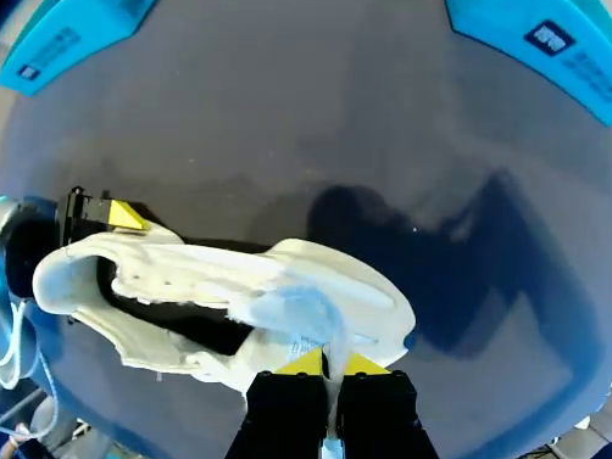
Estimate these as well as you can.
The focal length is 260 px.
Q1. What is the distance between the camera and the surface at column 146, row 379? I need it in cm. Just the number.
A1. 22.4

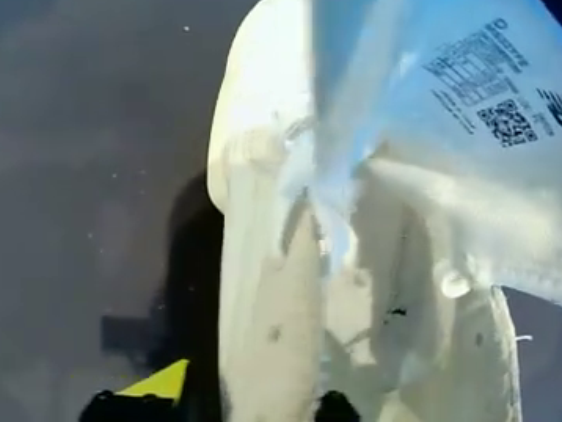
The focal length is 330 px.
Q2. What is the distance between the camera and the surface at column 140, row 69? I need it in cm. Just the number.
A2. 17.1

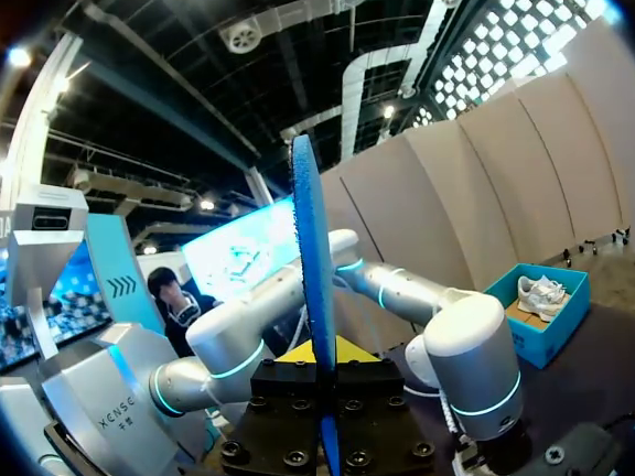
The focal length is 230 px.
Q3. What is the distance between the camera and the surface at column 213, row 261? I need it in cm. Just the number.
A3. 170.9

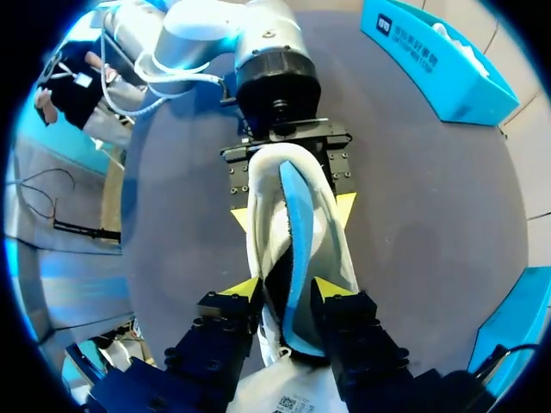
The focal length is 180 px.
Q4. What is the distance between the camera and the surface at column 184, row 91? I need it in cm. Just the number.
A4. 21.4

